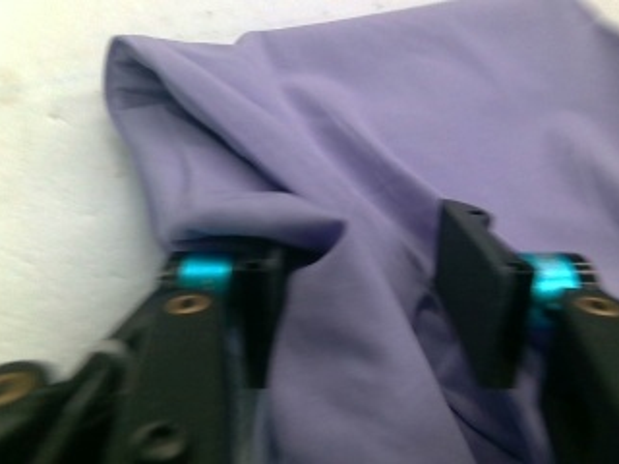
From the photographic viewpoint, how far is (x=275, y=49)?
133 mm

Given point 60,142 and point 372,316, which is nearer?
point 372,316

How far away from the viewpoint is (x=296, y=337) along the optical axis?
0.088m

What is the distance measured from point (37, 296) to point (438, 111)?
129 millimetres

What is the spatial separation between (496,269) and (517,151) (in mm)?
88

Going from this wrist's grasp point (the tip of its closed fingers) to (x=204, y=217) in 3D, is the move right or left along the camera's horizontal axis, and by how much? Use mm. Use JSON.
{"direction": "left", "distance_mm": 38}

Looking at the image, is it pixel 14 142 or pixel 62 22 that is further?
pixel 62 22

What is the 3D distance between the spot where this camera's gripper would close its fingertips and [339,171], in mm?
25

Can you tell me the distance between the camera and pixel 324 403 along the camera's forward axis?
8.3 cm

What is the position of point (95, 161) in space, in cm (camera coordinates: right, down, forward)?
(-6.0, -2.0, 12.1)

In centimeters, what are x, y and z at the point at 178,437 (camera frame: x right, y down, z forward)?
(-1.5, 2.3, 4.7)

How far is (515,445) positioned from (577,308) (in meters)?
0.035

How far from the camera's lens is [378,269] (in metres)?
0.096

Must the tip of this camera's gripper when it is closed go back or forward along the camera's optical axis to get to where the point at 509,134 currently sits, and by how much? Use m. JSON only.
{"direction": "forward", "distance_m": 0.036}

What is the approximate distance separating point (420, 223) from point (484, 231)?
0.027 metres

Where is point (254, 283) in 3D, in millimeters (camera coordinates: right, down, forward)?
(-10, 10, 79)

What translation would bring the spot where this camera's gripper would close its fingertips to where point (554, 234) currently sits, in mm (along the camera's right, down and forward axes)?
(60, -7, 12)

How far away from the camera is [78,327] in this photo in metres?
0.097

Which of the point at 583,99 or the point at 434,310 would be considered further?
the point at 583,99

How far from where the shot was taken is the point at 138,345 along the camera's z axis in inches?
2.55

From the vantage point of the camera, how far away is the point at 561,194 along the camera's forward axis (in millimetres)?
138

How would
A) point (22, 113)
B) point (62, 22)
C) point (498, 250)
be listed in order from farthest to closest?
1. point (62, 22)
2. point (22, 113)
3. point (498, 250)

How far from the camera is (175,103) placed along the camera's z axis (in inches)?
4.45

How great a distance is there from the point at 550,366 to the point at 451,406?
0.086 ft

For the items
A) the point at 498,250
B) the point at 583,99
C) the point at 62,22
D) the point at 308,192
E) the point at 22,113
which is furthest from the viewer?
the point at 583,99

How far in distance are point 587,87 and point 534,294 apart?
0.480 ft

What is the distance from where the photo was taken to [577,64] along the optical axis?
17.6cm
